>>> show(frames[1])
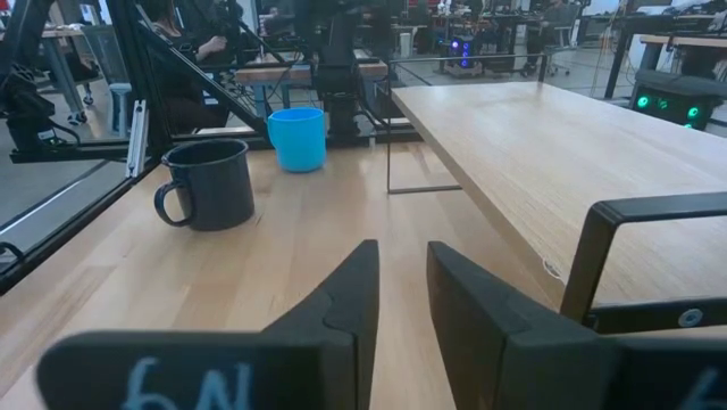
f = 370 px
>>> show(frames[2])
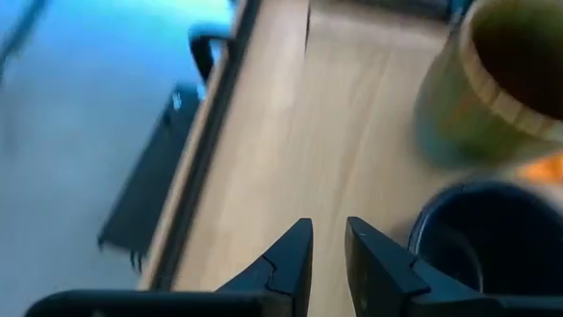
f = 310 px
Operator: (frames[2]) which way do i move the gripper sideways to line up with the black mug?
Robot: right
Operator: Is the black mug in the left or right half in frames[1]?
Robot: left
